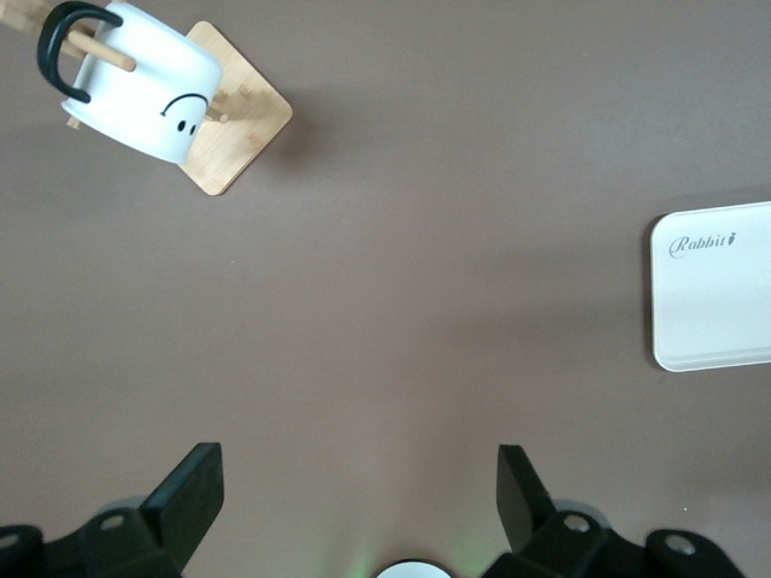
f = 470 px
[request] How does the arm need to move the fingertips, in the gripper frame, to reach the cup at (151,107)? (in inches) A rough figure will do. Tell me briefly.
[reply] Shift 6 inches to the left, 7 inches up and 7 inches forward.
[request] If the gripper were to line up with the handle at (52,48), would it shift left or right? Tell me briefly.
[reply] Left, as far as I can tell.
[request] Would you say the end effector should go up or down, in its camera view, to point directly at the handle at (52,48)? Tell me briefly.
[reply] Move up in the image.
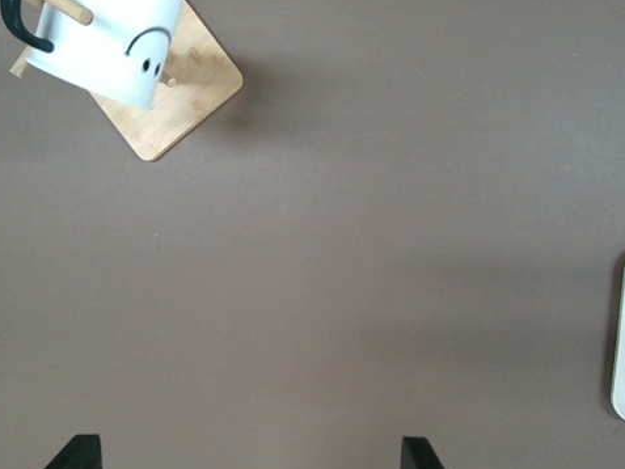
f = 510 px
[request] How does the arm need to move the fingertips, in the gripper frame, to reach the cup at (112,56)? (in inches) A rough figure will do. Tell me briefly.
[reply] Shift 4 inches to the left, 8 inches up and 8 inches forward.
